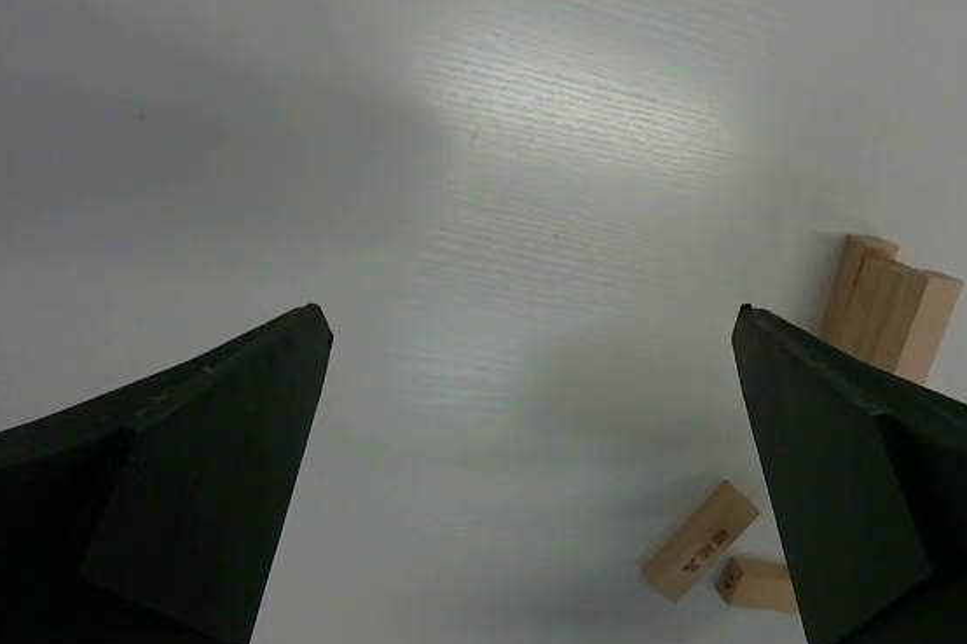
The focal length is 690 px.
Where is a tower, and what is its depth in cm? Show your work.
Pixel: (889, 309)
Edge pixels: (832, 285), (944, 329)
Apparent span = sqrt((944 - 832)**2 + (329 - 285)**2) = 120 px
Real span ~ 6.0 cm
Depth = focal length * real span / apparent span = 690 * 6.0 / 120 = 34.5 cm
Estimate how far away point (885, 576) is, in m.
0.081
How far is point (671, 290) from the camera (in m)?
0.348
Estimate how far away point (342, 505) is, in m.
0.325
